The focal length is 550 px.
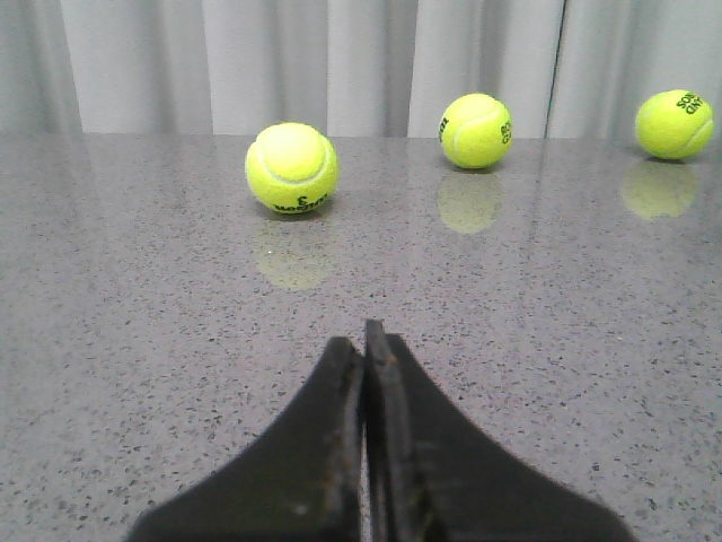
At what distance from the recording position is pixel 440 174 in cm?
52.3

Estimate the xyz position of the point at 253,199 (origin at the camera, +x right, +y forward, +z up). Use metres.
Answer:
(-0.092, 0.469, 0.040)

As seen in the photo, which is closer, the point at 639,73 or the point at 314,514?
the point at 314,514

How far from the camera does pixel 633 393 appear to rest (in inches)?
9.30

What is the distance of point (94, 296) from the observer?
12.76 inches

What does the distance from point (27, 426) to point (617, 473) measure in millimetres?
228

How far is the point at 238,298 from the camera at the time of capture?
31.8 cm

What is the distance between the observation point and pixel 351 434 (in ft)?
0.278

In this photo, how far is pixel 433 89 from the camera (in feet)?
2.053

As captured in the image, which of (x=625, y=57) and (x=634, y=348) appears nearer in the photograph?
(x=634, y=348)

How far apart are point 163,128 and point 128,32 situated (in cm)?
11.5

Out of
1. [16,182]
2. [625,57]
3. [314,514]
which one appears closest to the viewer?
[314,514]

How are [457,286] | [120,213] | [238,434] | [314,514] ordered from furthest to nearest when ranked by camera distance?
[120,213] → [457,286] → [238,434] → [314,514]

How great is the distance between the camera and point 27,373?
25.8 cm

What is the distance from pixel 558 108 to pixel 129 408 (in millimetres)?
556

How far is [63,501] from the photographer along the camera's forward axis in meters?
0.191

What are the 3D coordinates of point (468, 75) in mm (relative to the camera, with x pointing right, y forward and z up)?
(120, 624, 192)

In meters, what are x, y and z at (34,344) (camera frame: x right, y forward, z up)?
(-0.164, 0.280, -0.050)

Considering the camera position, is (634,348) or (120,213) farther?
(120,213)

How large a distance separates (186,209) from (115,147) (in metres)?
0.243

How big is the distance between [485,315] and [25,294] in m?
0.268

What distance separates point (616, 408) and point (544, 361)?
37 millimetres

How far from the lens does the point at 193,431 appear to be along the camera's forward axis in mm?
220
